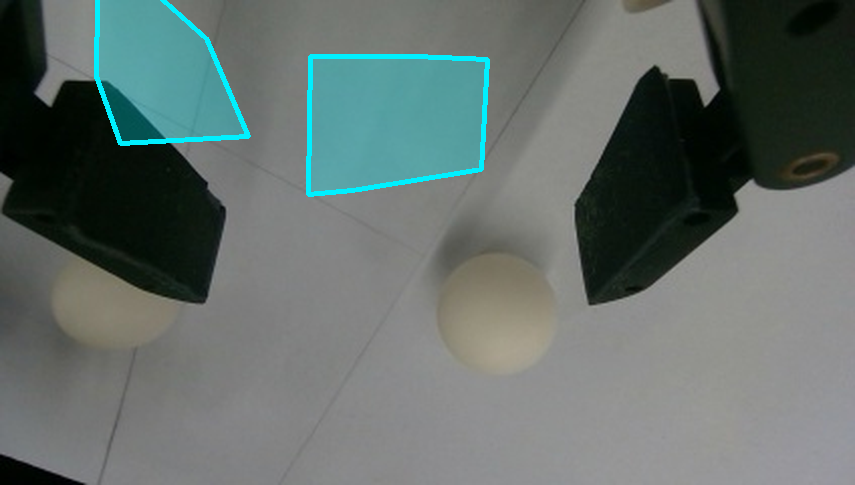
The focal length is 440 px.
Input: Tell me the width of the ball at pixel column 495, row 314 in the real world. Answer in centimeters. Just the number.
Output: 3.7
